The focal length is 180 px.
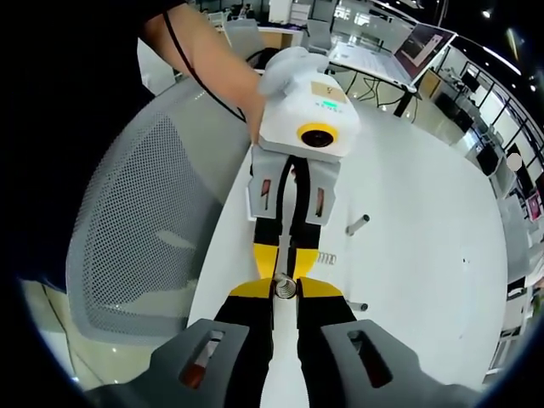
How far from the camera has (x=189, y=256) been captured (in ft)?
0.82

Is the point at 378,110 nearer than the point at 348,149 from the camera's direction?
No

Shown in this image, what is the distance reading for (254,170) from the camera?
0.15 metres

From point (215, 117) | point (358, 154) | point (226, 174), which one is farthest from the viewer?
point (358, 154)

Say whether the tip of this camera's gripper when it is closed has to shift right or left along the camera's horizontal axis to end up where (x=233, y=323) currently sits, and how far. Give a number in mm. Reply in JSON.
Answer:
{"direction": "left", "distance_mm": 23}

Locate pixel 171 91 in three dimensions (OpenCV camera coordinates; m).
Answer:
(-0.154, -0.154, 0.186)

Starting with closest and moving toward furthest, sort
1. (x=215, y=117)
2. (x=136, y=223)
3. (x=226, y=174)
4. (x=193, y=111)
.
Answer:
(x=136, y=223), (x=193, y=111), (x=215, y=117), (x=226, y=174)

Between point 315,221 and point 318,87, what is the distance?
0.355ft

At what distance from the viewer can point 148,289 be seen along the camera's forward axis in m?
0.17

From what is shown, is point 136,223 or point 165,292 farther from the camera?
point 165,292

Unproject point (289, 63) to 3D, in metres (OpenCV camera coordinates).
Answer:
(0.007, -0.095, 0.099)

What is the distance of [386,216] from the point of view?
0.30 meters

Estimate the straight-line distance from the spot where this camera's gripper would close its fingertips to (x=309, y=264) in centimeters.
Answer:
3.5

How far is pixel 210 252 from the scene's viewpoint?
243 mm

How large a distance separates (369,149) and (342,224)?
0.720ft

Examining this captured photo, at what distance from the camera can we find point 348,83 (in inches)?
73.84

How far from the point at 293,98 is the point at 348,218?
24.0cm

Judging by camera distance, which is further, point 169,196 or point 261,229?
point 169,196

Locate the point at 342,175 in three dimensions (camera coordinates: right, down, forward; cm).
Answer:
(12.1, -4.8, 33.2)

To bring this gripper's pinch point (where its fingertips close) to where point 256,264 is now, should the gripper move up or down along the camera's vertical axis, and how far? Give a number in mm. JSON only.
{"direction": "down", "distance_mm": 29}

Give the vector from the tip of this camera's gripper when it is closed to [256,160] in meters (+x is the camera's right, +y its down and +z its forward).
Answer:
(-0.024, -0.096, 0.025)

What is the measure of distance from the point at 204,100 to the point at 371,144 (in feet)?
1.26

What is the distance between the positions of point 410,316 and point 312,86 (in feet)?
1.22

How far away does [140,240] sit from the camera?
0.573ft

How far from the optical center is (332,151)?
0.13m

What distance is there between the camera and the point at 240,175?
1.019 feet

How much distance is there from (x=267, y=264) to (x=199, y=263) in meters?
0.18
